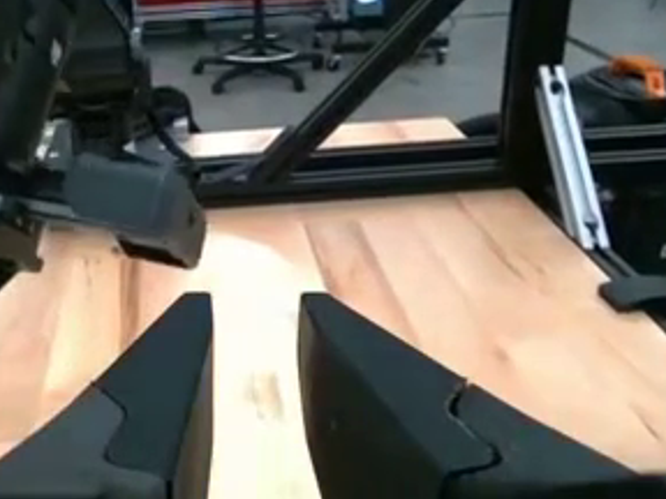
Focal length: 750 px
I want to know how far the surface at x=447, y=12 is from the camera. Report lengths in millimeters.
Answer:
Around 606 mm.
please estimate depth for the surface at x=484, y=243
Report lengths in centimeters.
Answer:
60 cm from the camera.
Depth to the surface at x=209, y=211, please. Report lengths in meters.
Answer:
Its depth is about 0.63 m.
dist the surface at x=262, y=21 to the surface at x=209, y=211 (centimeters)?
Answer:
About 327 cm.
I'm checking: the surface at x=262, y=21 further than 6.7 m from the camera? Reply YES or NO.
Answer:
NO.
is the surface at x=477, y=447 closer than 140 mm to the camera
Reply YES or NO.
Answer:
YES.
